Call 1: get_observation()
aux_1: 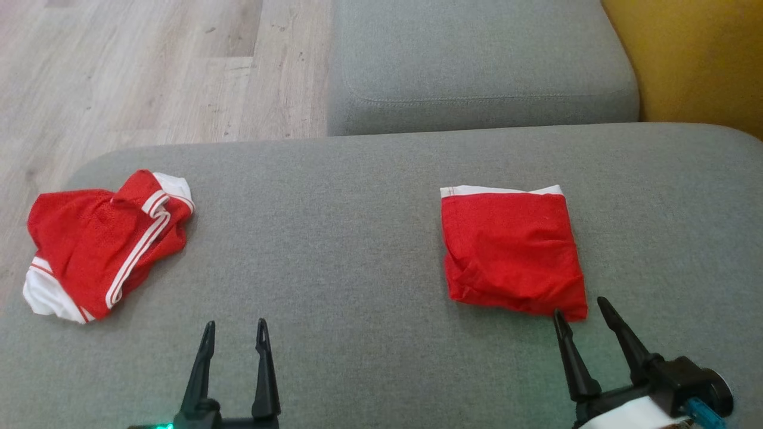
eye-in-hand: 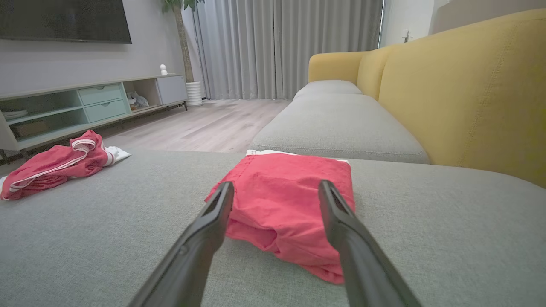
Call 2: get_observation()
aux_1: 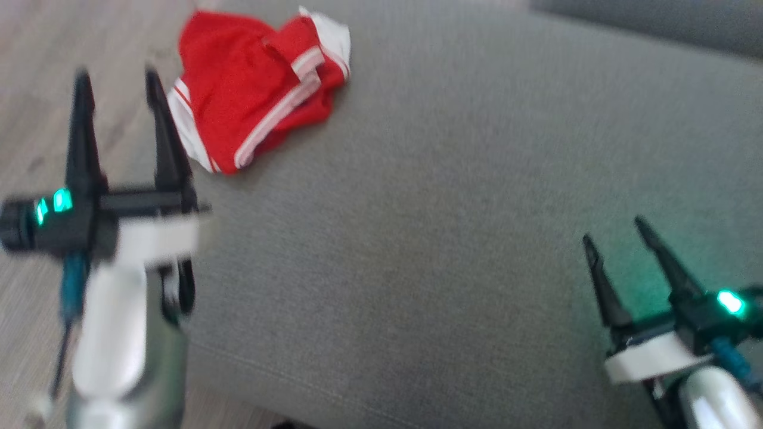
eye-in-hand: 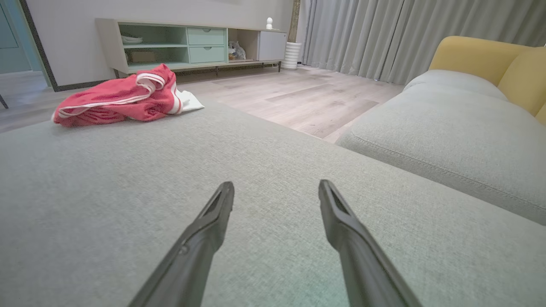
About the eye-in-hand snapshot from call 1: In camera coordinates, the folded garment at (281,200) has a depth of 24.0 cm.
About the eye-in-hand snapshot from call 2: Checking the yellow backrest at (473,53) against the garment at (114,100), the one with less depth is the garment.
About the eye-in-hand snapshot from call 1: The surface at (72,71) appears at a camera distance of 193.0 cm.
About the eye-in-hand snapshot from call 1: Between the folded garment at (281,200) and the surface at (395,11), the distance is 300.2 cm.
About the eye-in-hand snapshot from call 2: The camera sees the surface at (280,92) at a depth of 204.9 cm.
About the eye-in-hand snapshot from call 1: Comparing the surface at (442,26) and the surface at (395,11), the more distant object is the surface at (395,11).
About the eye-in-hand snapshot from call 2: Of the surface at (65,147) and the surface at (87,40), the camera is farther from the surface at (87,40).
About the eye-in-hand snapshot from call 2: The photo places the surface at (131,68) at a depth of 161.4 cm.
